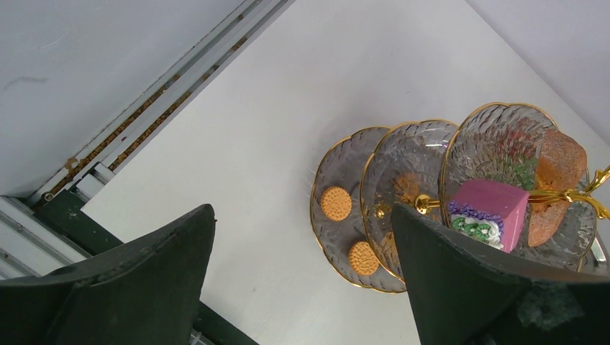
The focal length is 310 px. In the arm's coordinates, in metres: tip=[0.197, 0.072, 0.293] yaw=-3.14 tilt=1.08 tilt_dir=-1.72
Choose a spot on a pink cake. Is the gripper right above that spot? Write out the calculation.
Pink cake: pixel (488, 204)
Where the gripper would land: (249, 222)
Error right in the picture ≈ 0.152 m
Error up in the picture ≈ 0.008 m
Picture right, in the arm's axes = (cos(yaw), sin(yaw)) = (cos(-3.14), sin(-3.14)) = (-1.000, -0.002)
Picture up, in the arm's axes = (-sin(yaw), cos(yaw)) = (0.002, -1.000)
Move = error right × picture right + error up × picture up = 0.152 × (-1.000, -0.002) + 0.008 × (0.002, -1.000) = (-0.152, -0.008) m
Goal = tip + move = (0.197, 0.072) + (-0.152, -0.008) = (0.045, 0.064) m
Distance to move = √((-0.152)² + (-0.008)²) = 0.152 m
Lined up (within 0.02 m)? 0.152 ≥ 0.02, so no
